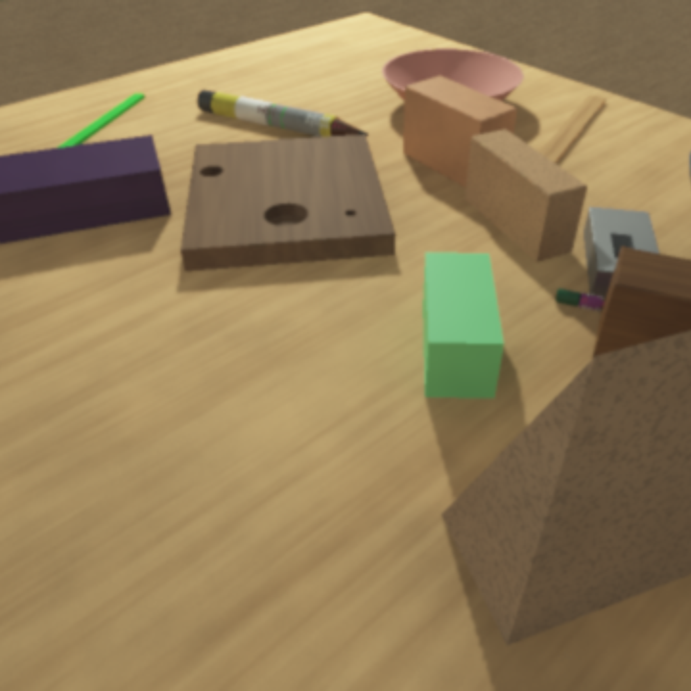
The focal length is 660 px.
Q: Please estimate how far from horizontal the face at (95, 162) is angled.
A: 0°
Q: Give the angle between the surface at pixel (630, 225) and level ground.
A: 1°
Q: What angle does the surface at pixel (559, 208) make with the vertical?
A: 0°
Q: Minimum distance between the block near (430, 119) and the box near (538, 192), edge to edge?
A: 0.6 centimetres
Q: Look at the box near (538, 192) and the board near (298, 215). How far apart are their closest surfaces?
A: 5.3 centimetres
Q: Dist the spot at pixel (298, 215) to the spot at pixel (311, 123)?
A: 11.9 centimetres
